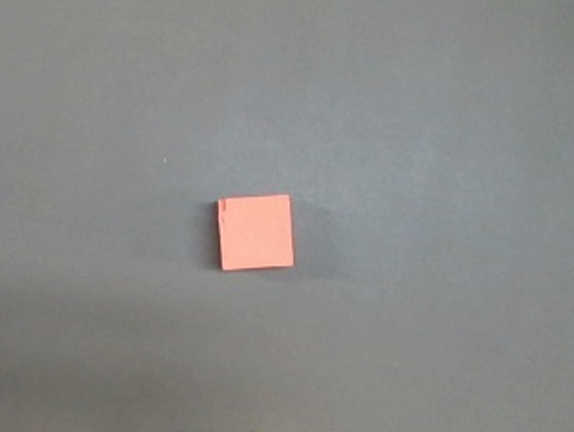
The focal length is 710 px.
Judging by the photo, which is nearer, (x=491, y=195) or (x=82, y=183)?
(x=82, y=183)

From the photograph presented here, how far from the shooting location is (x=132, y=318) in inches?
24.77

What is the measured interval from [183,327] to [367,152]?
0.231m

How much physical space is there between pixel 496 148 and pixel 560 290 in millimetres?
143

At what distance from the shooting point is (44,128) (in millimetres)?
623

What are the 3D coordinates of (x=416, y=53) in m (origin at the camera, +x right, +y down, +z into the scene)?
(0.116, -0.147, 0.661)

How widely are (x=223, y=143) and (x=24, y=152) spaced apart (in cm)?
18.0

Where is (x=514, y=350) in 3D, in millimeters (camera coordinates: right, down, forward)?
(208, 124, 666)

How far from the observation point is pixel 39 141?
24.51 inches

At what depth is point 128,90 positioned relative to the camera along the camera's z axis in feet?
2.074

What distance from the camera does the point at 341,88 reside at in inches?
25.72

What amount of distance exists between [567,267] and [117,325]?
41.6 cm

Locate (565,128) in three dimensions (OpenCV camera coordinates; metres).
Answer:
(0.253, -0.080, 0.675)

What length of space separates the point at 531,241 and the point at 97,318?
0.403 m

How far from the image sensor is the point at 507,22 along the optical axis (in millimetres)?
671

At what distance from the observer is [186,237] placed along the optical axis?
2.085ft

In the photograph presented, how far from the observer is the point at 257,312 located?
25.26 inches

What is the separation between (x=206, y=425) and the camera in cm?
63.5

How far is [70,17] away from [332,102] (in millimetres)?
250
